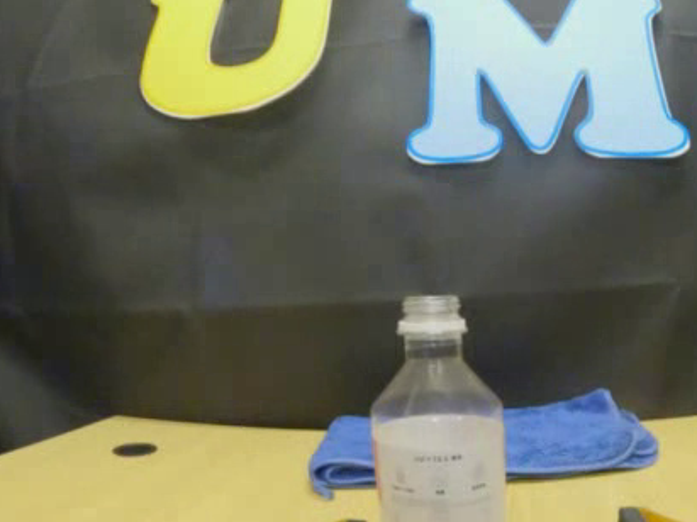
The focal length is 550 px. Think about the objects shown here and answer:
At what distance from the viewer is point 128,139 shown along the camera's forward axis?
31.90 inches

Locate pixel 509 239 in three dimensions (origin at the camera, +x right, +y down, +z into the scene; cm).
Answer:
(20.7, -3.2, 67.6)

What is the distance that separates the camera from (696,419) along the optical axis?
0.587 meters

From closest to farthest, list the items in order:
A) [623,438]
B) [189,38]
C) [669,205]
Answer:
[623,438] < [669,205] < [189,38]

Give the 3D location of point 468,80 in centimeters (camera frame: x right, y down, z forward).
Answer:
(15.6, -28.9, 70.5)

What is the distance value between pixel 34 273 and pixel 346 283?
56.3 cm

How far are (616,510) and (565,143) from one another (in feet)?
1.731

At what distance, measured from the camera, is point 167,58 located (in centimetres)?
81.4

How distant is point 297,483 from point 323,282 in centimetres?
30.6

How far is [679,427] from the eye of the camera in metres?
0.568

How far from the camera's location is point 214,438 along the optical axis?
70.4cm

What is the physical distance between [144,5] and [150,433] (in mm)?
810

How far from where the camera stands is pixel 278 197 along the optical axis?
0.747 m

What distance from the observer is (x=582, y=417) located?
57.1 cm

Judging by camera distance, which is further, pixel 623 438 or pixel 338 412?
pixel 338 412

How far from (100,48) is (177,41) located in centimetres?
17.5

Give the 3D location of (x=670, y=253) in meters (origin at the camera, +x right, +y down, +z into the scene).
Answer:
(0.426, -0.016, 0.630)

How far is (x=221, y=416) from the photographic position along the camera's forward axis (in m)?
0.756

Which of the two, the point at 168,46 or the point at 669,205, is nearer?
the point at 669,205

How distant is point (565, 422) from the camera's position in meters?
0.567

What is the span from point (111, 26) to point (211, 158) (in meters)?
0.416

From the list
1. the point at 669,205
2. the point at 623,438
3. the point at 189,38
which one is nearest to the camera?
the point at 623,438

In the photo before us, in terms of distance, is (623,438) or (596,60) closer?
(623,438)
